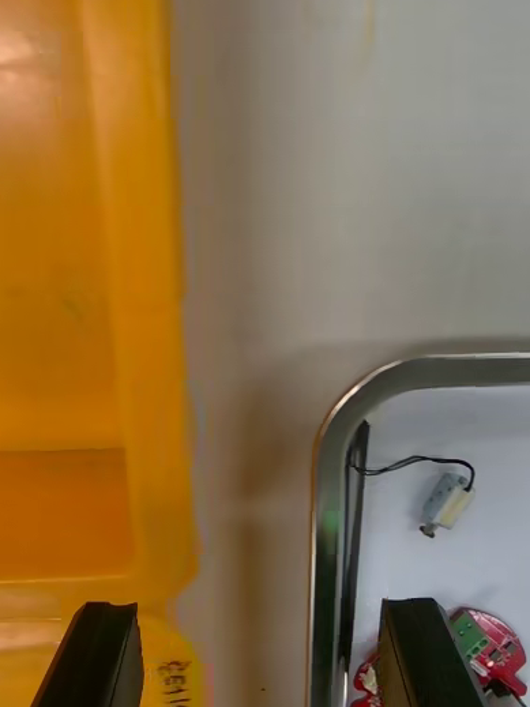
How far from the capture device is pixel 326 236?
0.621ft

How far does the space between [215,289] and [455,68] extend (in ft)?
0.351

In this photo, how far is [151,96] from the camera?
0.365 feet

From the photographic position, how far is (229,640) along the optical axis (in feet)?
0.821

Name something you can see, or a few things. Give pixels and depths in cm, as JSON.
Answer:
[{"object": "metal tray", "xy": [324, 516], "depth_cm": 19.1}]

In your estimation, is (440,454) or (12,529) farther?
(440,454)

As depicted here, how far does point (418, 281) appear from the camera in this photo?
197mm

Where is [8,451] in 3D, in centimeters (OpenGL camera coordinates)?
(-10.0, -3.8, -20.8)

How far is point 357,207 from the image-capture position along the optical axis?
18.7 centimetres

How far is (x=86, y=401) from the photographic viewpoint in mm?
203

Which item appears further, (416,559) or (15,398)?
(416,559)

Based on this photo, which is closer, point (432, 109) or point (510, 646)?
point (432, 109)

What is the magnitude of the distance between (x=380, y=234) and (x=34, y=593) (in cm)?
15.9

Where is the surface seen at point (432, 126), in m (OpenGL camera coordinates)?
(0.056, 0.076, -0.179)

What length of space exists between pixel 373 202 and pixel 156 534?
0.129m

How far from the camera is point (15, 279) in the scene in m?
0.186

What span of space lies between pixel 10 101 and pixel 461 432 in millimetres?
200

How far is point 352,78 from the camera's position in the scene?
0.567ft
